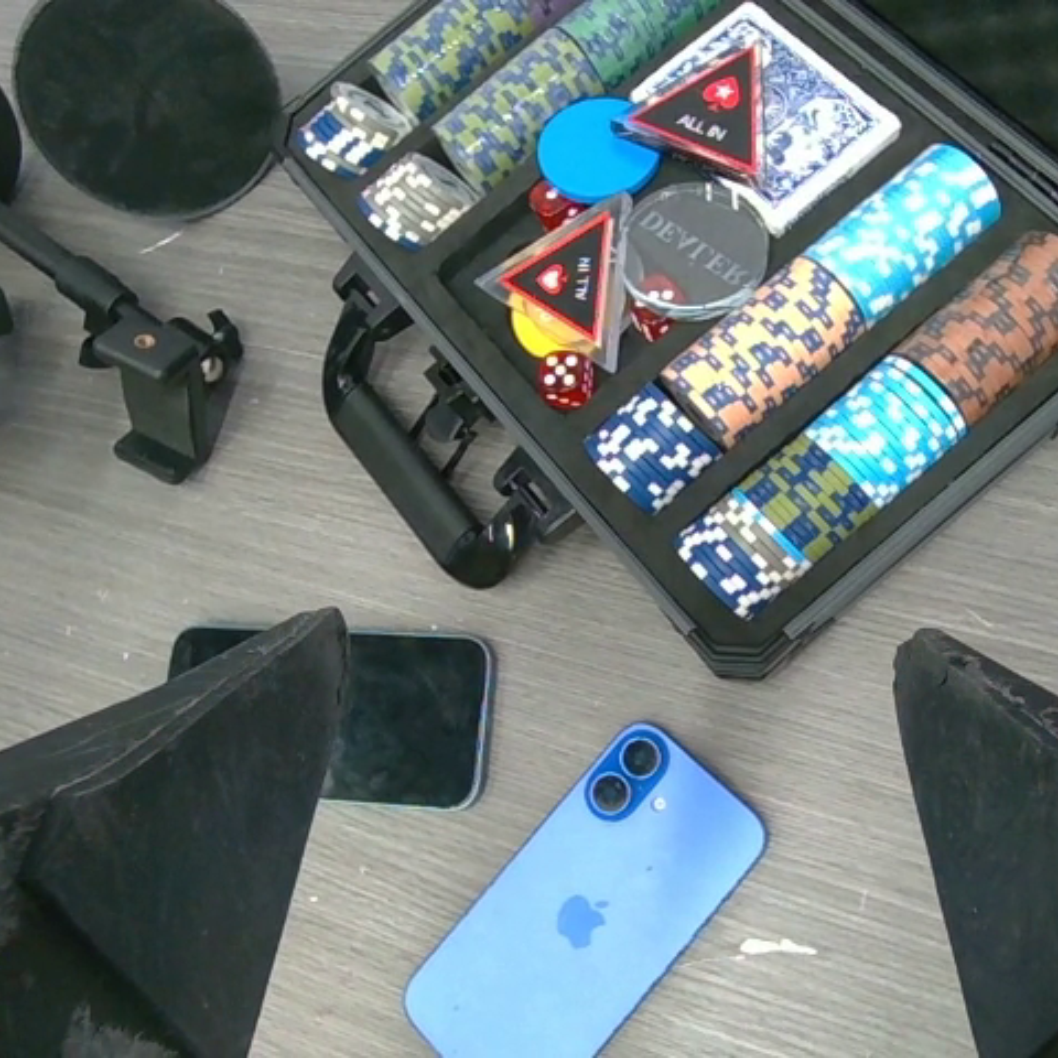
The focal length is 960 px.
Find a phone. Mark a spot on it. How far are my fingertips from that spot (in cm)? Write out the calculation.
Where the fingertips would meet: at (613, 640), depth ≈ 14.9 cm
Phone: at (644, 849), depth ≈ 36.5 cm
Forward = object depth − fingertip depth = 36.5 − 14.9 = 21.6 cm
Right of the fingertips ≈ 0.7 cm
Down from the fingertips ≈ 10.5 cm
Total distance = √(forward² + right² + down²) = √(21.6² + 0.7² + 10.5²) = 24.0 cm
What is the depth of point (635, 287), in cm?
36.5
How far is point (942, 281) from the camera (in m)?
0.352
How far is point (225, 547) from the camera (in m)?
0.439
